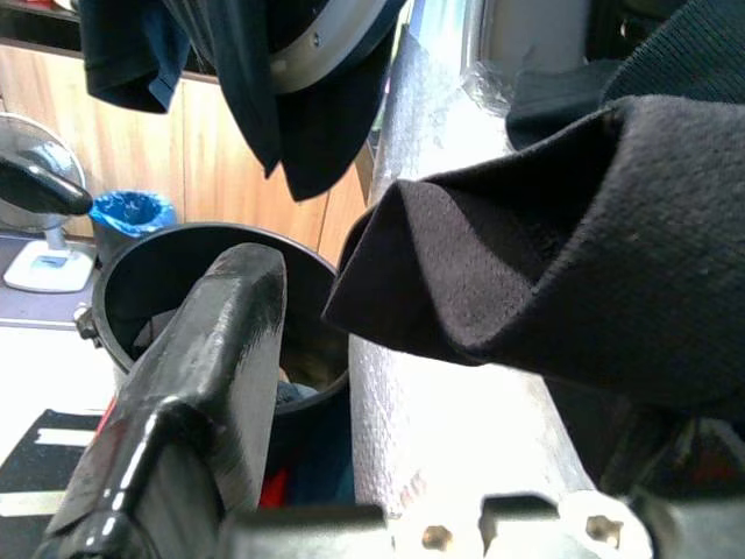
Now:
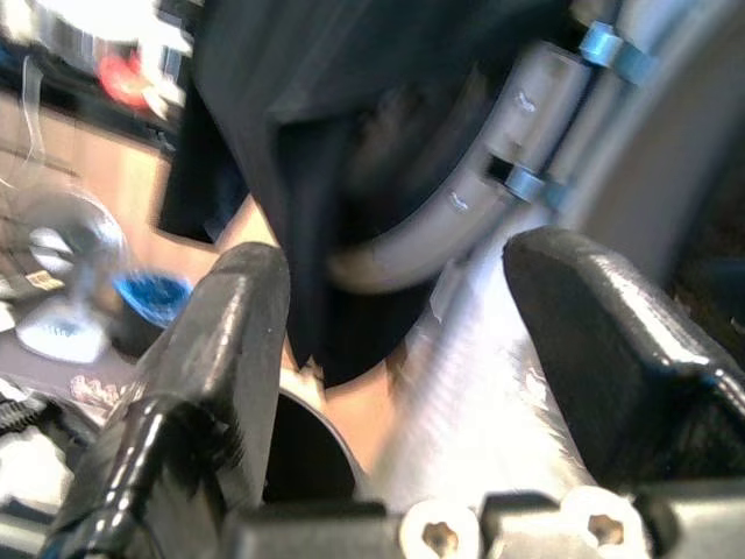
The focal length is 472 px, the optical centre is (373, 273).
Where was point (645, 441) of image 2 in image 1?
on the gripper
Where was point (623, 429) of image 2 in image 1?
on the gripper
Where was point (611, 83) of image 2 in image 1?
out of view
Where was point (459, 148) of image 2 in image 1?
out of view
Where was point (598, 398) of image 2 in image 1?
on the gripper
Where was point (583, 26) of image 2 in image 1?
out of view
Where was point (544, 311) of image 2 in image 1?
on the gripper
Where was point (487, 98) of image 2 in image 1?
out of view
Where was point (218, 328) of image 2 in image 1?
on the gripper
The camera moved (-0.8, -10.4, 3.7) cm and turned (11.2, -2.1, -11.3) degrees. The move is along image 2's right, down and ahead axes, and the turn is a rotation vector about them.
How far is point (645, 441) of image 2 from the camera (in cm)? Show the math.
Match in image 1: it moves with the camera, so can't triangulate
Estimated depth: about 6.2 cm
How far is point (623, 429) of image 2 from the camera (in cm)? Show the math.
Match in image 1: it moves with the camera, so can't triangulate
Estimated depth: about 6.4 cm
